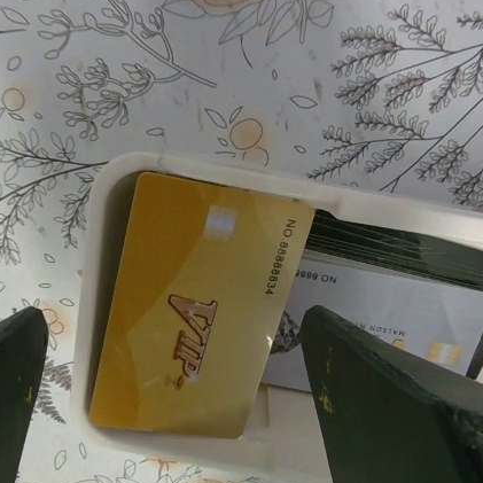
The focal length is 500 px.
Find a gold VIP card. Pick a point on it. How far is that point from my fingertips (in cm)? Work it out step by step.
Where the fingertips would meet: pixel (172, 318), depth ≈ 14.9 cm
Gold VIP card: pixel (216, 236), depth ≈ 14.5 cm
Ahead = object depth - fingertip depth = 14.5 - 14.9 = -0.4 cm
Right of the fingertips ≈ 1.3 cm
Down from the fingertips ≈ -2.4 cm
Total distance = √(ahead² + right² + down²) = √((-0.4)² + 1.3² + (-2.4)²) = 2.8 cm
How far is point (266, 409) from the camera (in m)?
0.190
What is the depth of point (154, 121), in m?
0.195
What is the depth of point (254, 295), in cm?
15.3
